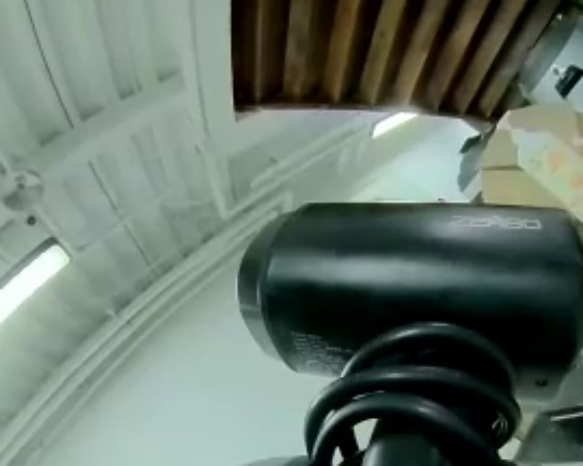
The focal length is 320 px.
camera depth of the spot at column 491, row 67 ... 2.31 meters.
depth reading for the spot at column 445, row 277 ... 0.09 meters.
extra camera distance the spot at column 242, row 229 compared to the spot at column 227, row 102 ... 0.96 meters.
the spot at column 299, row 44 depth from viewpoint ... 2.06 meters.
